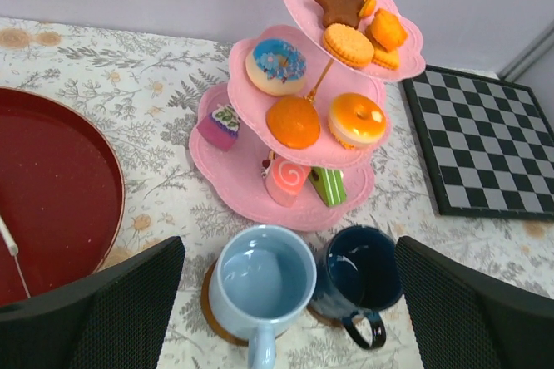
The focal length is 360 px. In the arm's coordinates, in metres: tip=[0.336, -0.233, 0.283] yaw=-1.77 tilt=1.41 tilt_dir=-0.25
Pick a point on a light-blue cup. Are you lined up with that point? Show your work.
Light-blue cup: pixel (264, 278)
Spot straight below the gripper: (218, 338)
Offset right in the picture ≈ 0.042 m
Offset up in the picture ≈ 0.063 m
Picture right, in the arm's axes = (cos(yaw), sin(yaw)) = (cos(-1.77), sin(-1.77)) = (-0.198, -0.980)
Picture up, in the arm's axes = (-sin(yaw), cos(yaw)) = (0.980, -0.198)
Move = offset right × picture right + offset up × picture up = 0.042 × (-0.198, -0.980) + 0.063 × (0.980, -0.198) = (0.053, -0.054) m
Target = tip + move = (0.336, -0.233) + (0.053, -0.054) = (0.389, -0.287) m
Distance to move = √(0.053² + (-0.054)²) = 0.076 m
Lined up (within 0.02 m)? 0.076 ≥ 0.02, so no
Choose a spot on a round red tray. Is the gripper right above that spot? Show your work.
Round red tray: pixel (46, 154)
Spot straight below the gripper: (218, 338)
Offset right in the picture ≈ -0.219 m
Offset up in the picture ≈ 0.187 m
Picture right, in the arm's axes = (cos(yaw), sin(yaw)) = (cos(-1.77), sin(-1.77)) = (-0.198, -0.980)
Picture up, in the arm's axes = (-sin(yaw), cos(yaw)) = (0.980, -0.198)
Move = offset right × picture right + offset up × picture up = -0.219 × (-0.198, -0.980) + 0.187 × (0.980, -0.198) = (0.227, 0.178) m
Target = tip + move = (0.336, -0.233) + (0.227, 0.178) = (0.563, -0.055) m
Distance to move = √(0.227² + 0.178²) = 0.288 m
Lined up (within 0.02 m)? 0.288 ≥ 0.02, so no
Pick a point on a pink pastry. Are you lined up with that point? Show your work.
Pink pastry: pixel (285, 179)
Spot straight below the gripper: (218, 338)
Offset right in the picture ≈ 0.058 m
Offset up in the picture ≈ 0.183 m
Picture right, in the arm's axes = (cos(yaw), sin(yaw)) = (cos(-1.77), sin(-1.77)) = (-0.198, -0.980)
Picture up, in the arm's axes = (-sin(yaw), cos(yaw)) = (0.980, -0.198)
Move = offset right × picture right + offset up × picture up = 0.058 × (-0.198, -0.980) + 0.183 × (0.980, -0.198) = (0.168, -0.093) m
Target = tip + move = (0.336, -0.233) + (0.168, -0.093) = (0.504, -0.326) m
Distance to move = √(0.168² + (-0.093)²) = 0.192 m
Lined up (within 0.02 m)? 0.192 ≥ 0.02, so no
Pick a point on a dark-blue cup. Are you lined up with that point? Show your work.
Dark-blue cup: pixel (357, 289)
Spot straight below the gripper: (218, 338)
Offset right in the picture ≈ 0.154 m
Offset up in the picture ≈ 0.060 m
Picture right, in the arm's axes = (cos(yaw), sin(yaw)) = (cos(-1.77), sin(-1.77)) = (-0.198, -0.980)
Picture up, in the arm's axes = (-sin(yaw), cos(yaw)) = (0.980, -0.198)
Move = offset right × picture right + offset up × picture up = 0.154 × (-0.198, -0.980) + 0.060 × (0.980, -0.198) = (0.028, -0.163) m
Target = tip + move = (0.336, -0.233) + (0.028, -0.163) = (0.364, -0.396) m
Distance to move = √(0.028² + (-0.163)²) = 0.165 m
Lined up (within 0.02 m)? 0.165 ≥ 0.02, so no
